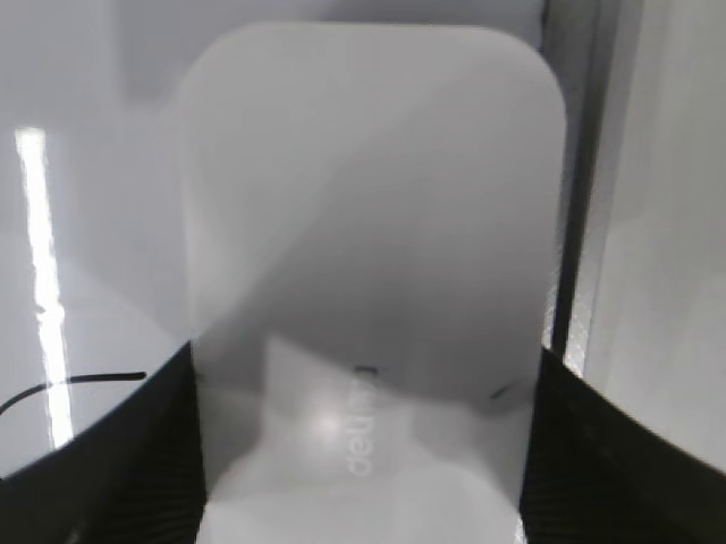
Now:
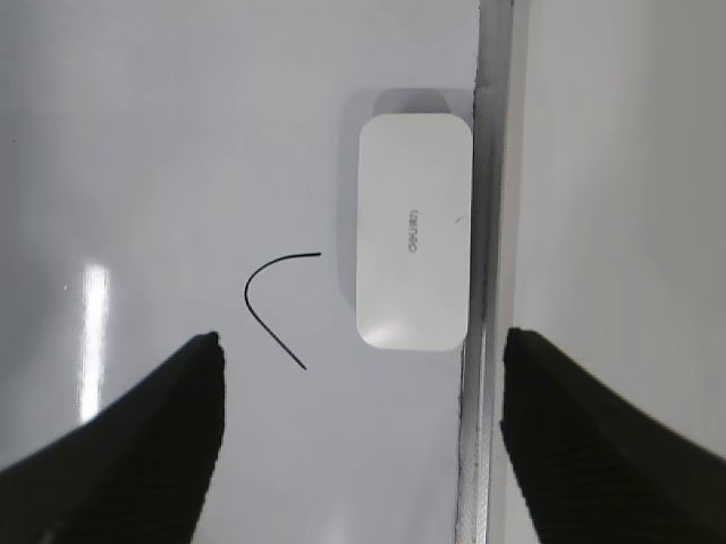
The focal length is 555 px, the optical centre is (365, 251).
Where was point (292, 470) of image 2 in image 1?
out of view
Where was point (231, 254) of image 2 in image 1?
out of view
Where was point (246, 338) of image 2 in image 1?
out of view
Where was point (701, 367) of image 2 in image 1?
out of view
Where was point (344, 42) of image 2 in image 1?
out of view
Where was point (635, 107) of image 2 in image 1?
out of view
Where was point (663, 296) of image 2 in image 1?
out of view
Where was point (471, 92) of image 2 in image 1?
out of view
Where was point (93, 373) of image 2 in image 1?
out of view
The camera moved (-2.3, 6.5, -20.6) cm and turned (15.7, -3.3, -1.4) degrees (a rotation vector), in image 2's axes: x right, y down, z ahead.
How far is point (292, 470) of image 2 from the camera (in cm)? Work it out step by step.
In image 1: out of view, so can't triangulate
Depth by eye ≈ 34.3 cm
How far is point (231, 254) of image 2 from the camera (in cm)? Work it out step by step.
In image 1: out of view, so can't triangulate
Depth by eye ≈ 34.2 cm
